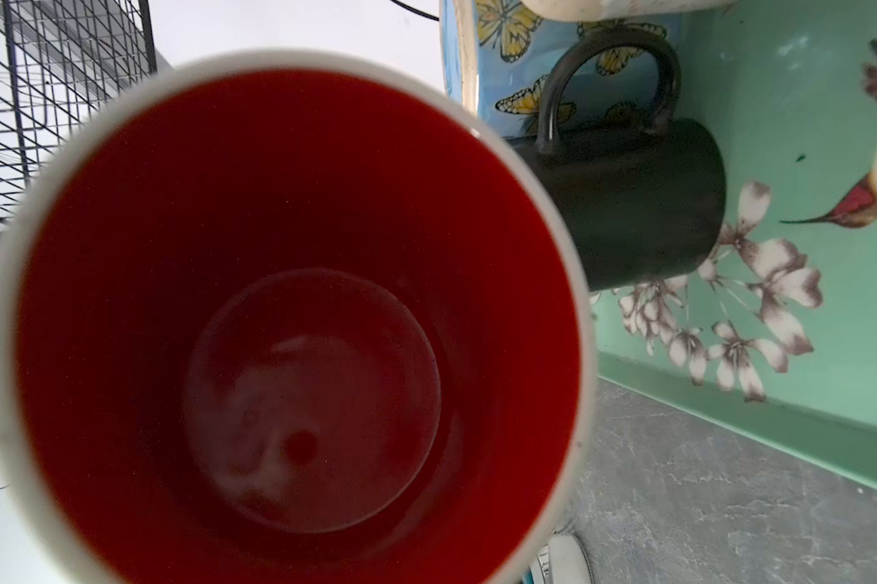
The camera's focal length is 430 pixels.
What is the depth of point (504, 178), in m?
0.068
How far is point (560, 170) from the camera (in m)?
0.207
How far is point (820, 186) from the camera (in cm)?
16.2
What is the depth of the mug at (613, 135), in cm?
20.9
